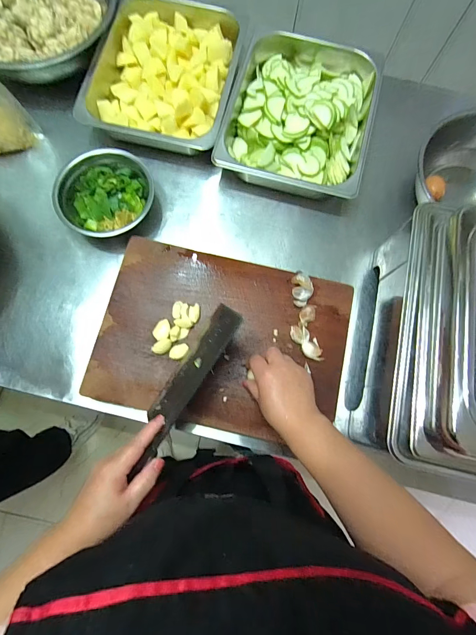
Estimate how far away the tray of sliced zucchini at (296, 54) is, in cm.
61.4
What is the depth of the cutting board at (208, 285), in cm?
51.9
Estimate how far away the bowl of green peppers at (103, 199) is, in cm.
57.4
